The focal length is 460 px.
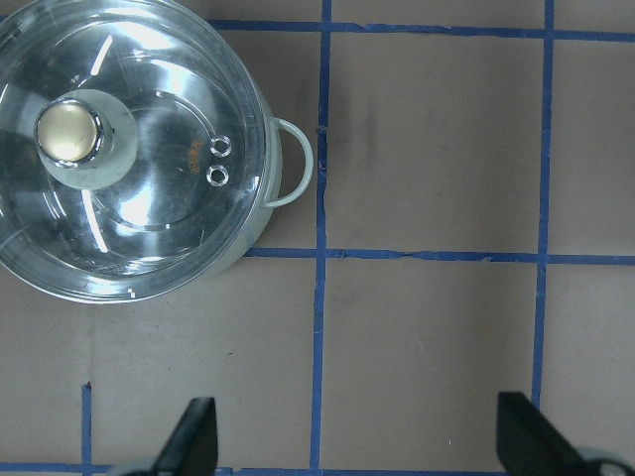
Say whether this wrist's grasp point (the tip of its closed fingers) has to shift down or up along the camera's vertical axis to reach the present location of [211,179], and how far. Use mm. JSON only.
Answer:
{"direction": "up", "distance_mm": 106}

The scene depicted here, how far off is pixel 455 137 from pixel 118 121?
330 millimetres

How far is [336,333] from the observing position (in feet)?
1.61

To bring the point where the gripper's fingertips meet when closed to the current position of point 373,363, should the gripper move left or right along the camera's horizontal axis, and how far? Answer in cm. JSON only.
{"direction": "right", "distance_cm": 4.6}

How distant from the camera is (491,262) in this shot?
19.29 inches

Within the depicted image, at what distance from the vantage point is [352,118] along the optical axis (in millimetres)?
483

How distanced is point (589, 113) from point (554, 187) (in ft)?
0.28

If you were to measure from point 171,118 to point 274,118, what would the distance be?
0.324ft

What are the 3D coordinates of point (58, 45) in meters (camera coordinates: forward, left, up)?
(0.368, 0.210, 0.155)

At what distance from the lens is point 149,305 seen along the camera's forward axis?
0.49 m

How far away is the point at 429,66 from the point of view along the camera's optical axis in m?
0.48

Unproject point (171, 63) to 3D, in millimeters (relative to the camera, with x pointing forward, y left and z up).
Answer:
(396, 128, 150)

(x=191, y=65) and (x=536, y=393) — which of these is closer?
(x=191, y=65)

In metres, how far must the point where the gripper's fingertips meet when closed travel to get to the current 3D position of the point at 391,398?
0.36

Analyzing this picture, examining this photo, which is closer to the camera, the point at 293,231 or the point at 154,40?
the point at 154,40

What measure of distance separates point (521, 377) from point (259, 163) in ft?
1.19

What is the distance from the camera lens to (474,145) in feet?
1.59

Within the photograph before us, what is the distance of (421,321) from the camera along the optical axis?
19.34 inches

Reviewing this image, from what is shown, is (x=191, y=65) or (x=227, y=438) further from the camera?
(x=227, y=438)

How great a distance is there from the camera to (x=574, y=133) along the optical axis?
0.49 metres

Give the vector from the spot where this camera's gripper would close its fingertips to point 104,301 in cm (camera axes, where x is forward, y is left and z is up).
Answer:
(19.3, 17.6, 0.9)

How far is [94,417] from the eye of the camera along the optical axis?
491 mm

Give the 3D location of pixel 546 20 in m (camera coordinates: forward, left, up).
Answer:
(0.482, -0.238, 0.229)

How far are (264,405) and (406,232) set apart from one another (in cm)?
23.8

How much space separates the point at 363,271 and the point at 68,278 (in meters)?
0.28
